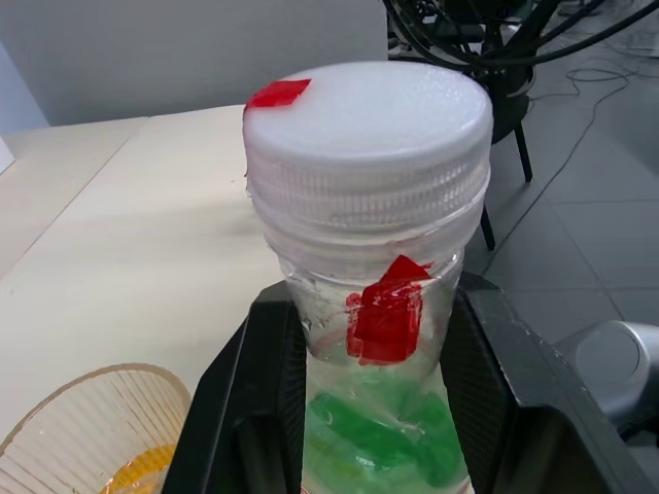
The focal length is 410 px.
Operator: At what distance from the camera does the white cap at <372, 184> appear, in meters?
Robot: The white cap at <372, 184> sits about 0.053 m away.
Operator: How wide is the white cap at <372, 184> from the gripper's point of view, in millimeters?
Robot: roughly 36 mm
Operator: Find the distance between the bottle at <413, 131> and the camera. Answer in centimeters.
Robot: It's about 5.6 cm away.
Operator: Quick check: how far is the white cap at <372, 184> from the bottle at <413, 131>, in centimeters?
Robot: I'd say 1.1 cm.
